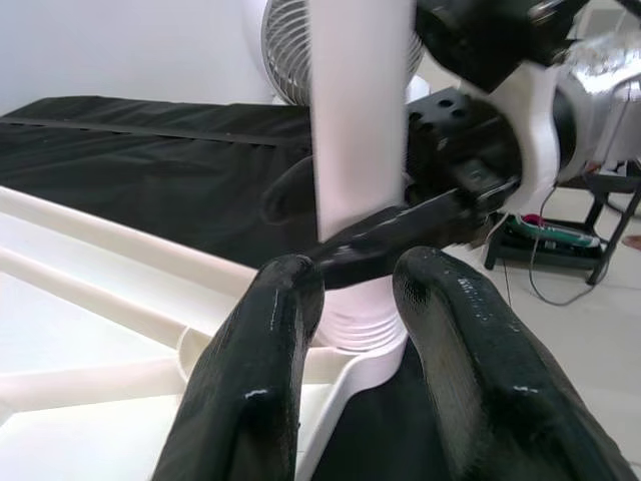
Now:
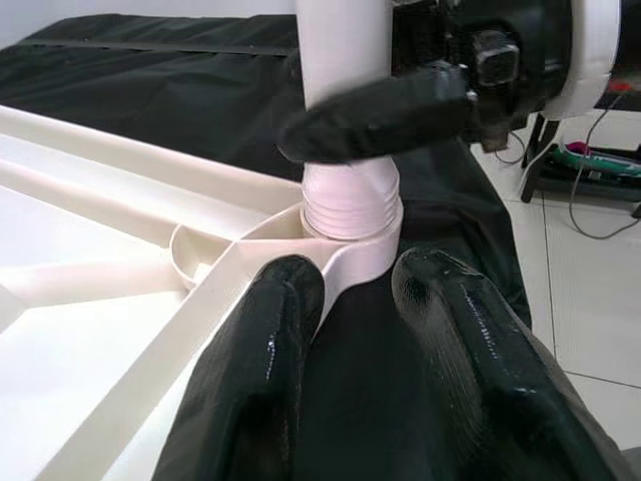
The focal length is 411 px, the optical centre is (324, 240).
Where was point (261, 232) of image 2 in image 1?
hidden
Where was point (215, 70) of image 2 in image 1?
[193, 156]
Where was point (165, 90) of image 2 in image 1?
[143, 175]
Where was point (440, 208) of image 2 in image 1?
hidden
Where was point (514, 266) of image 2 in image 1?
hidden
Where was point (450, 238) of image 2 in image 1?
hidden
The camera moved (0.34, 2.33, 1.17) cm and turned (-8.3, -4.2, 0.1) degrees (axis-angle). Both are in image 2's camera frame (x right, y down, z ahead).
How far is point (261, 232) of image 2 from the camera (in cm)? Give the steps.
Match in image 1: hidden, so can't triangulate
Depth ≈ 22.0 cm
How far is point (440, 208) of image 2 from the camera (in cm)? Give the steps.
Match in image 1: hidden, so can't triangulate
Depth ≈ 27.2 cm
